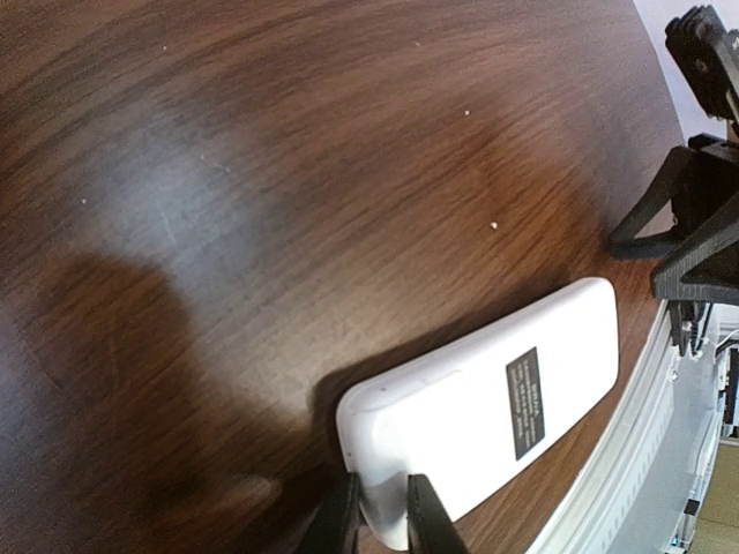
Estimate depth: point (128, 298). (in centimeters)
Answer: 7.3 cm
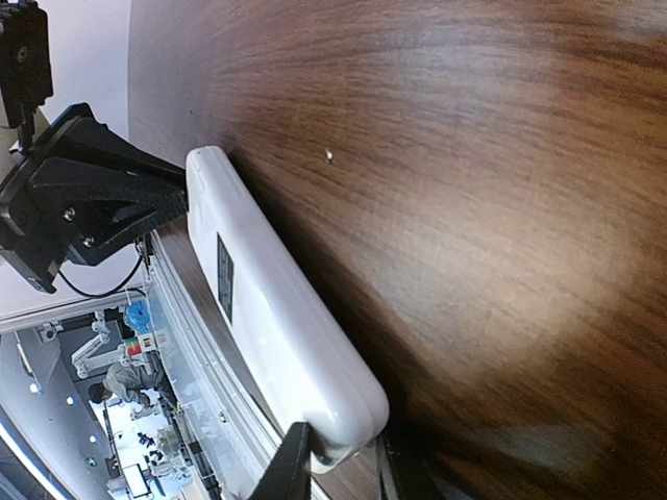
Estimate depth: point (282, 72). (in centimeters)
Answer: 9.9 cm
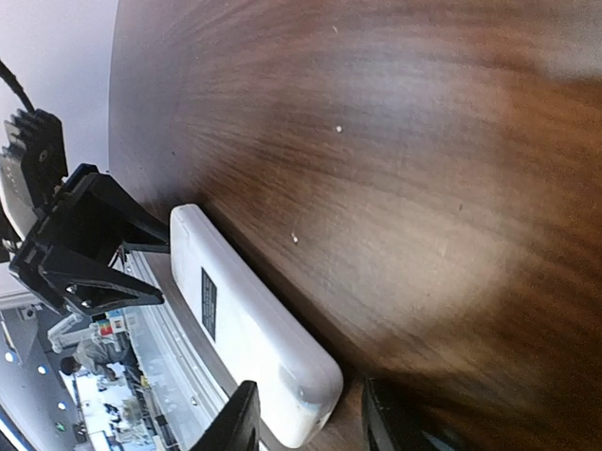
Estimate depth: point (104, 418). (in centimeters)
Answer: 272.7 cm
